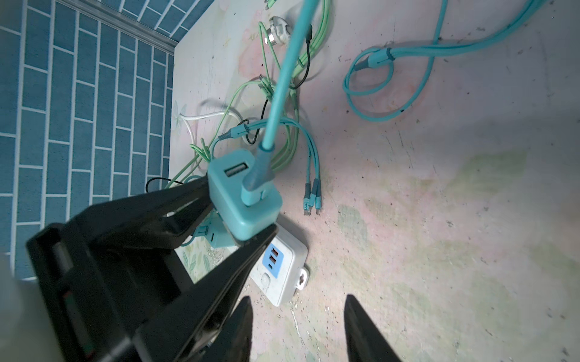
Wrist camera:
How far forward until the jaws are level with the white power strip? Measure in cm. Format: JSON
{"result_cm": 12.1}

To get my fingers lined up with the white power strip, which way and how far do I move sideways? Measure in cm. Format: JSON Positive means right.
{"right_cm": -1.2}

